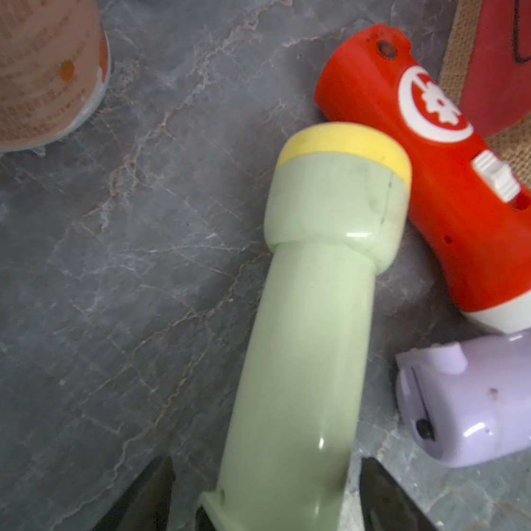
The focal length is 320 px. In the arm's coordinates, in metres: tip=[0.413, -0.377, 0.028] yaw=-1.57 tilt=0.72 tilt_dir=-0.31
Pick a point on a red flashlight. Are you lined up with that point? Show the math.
Red flashlight: pixel (526, 259)
Spot straight below the gripper: (266, 468)
Offset right in the picture ≈ 0.083 m
Offset up in the picture ≈ 0.059 m
Picture right, in the arm's axes = (cos(yaw), sin(yaw)) = (cos(-1.57), sin(-1.57)) = (0.001, -1.000)
Picture up, in the arm's axes = (-sin(yaw), cos(yaw)) = (1.000, 0.001)
Move = offset right × picture right + offset up × picture up = 0.083 × (0.001, -1.000) + 0.059 × (1.000, 0.001) = (0.059, -0.083) m
Target = tip + move = (0.413, -0.377) + (0.059, -0.083) = (0.472, -0.460) m
Distance to move = √(0.059² + (-0.083)²) = 0.102 m
Lined up (within 0.02 m)? 0.102 ≥ 0.02, so no
